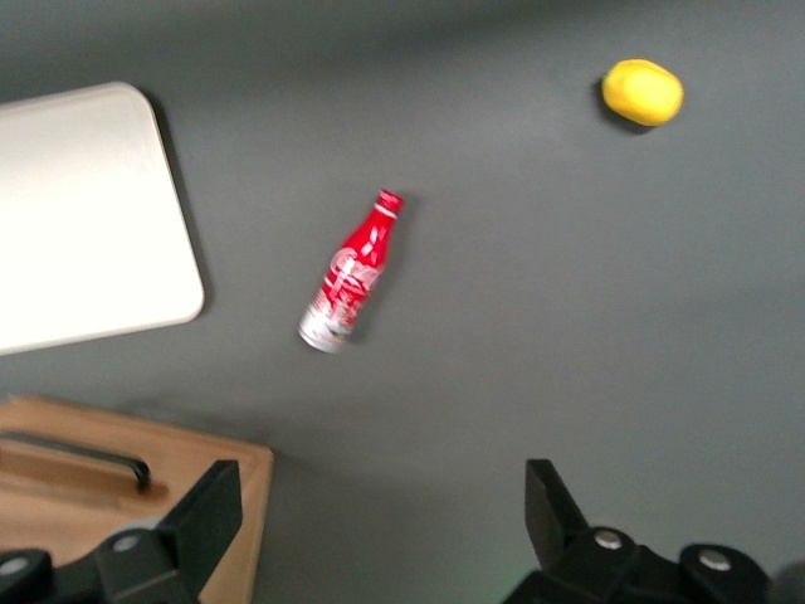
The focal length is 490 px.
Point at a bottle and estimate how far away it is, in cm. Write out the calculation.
Position in the image: (356, 264)
Endpoints: (314, 346), (394, 194)
Size in pixels = sqrt((394 - 314)**2 + (346 - 194)**2) = 172 px
Physical size ~ 19.3 cm
Distance from the camera = focal length * physical size / size in pixels = 490 * 19.3 / 172 = 55.0 cm
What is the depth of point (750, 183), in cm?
53.9
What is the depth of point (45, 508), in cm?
43.6
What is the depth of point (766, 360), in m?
0.586
